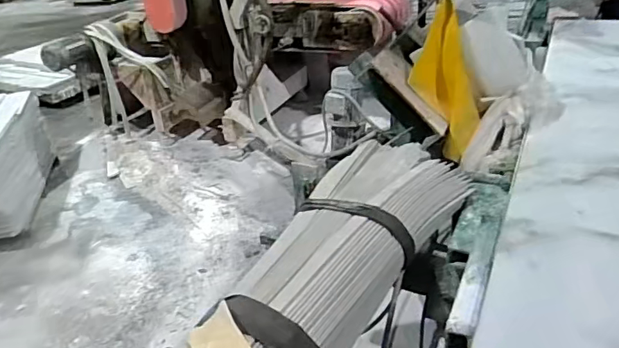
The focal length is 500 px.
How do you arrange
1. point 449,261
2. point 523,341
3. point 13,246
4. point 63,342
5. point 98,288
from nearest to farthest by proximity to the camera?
point 523,341, point 449,261, point 63,342, point 98,288, point 13,246

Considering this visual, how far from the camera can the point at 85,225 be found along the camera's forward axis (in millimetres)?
2453

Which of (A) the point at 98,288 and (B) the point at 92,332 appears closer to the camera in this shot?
(B) the point at 92,332

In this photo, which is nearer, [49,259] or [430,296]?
[430,296]

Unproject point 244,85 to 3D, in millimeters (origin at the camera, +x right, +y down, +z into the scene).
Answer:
(-385, -519, 2897)

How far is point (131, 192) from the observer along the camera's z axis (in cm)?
271.8

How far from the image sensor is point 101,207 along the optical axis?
2.598 metres

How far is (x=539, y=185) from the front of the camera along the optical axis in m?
1.309

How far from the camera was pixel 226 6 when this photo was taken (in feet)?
9.076

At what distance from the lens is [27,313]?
1933 mm

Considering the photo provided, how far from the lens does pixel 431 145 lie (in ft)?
5.133

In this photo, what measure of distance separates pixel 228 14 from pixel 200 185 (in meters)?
0.985

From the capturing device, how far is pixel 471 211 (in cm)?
128.5

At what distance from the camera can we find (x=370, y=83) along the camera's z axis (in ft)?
5.281

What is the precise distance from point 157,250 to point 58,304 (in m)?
0.484

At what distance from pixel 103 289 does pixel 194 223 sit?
555mm

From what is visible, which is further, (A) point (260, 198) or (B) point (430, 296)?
(A) point (260, 198)

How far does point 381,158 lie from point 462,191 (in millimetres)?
221

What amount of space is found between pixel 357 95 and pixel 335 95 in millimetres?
109

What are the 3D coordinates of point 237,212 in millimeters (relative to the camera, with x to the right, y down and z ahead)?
(-370, 198, 2476)

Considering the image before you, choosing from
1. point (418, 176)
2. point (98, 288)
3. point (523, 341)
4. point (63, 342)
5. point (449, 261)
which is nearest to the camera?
point (523, 341)

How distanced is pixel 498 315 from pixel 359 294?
0.900 feet

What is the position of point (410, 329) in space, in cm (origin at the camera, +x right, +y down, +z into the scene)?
(32.3, 50.6, 164.0)
